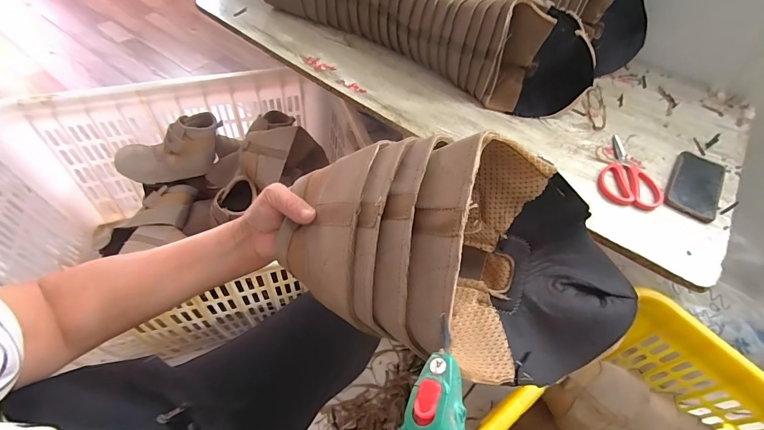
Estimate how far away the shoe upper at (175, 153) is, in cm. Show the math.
Opposite edges: (114, 162), (215, 141)
Real size ≈ 25.6 cm
Size in the image = √((215 − 114)² + (162 − 141)²) = 103 px
Focal length ≈ 370 px
Distance = focal length × real size / size in the image = 370 × 25.6 / 103 = 92.0 cm
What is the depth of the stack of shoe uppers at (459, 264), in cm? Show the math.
Opposite edges: (297, 180), (627, 332)
Real size ≈ 30.0 cm
Size in the image = √((627 − 297)² + (332 − 180)²) = 363 px
Distance = focal length × real size / size in the image = 370 × 30.0 / 363 = 30.6 cm
